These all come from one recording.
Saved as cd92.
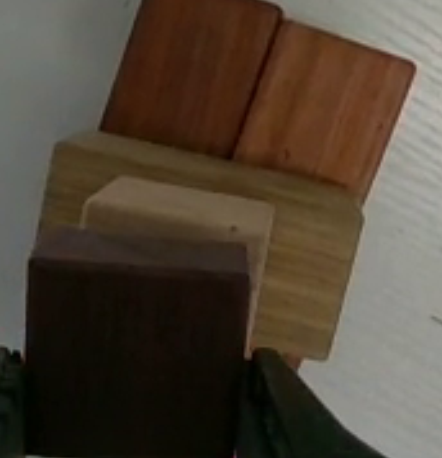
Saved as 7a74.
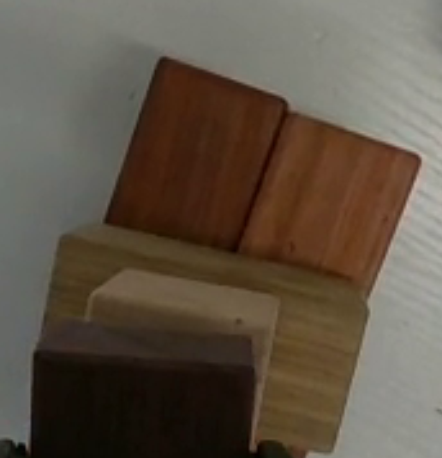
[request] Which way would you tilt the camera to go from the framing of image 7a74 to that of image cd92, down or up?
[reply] down
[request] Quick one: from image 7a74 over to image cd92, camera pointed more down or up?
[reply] down
